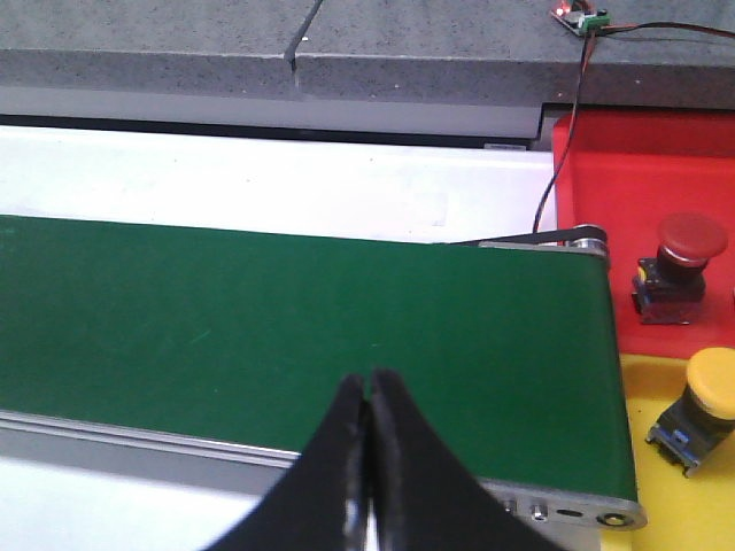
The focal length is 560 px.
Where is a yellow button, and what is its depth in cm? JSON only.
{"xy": [710, 370], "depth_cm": 28.5}
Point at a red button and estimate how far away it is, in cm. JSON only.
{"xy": [693, 235], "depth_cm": 34.5}
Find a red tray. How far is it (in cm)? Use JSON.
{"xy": [639, 167], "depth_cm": 50.1}
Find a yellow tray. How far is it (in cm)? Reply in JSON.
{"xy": [690, 517], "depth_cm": 31.1}
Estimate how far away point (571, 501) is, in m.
0.256
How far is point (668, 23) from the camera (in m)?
0.462
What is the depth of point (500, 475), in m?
0.267
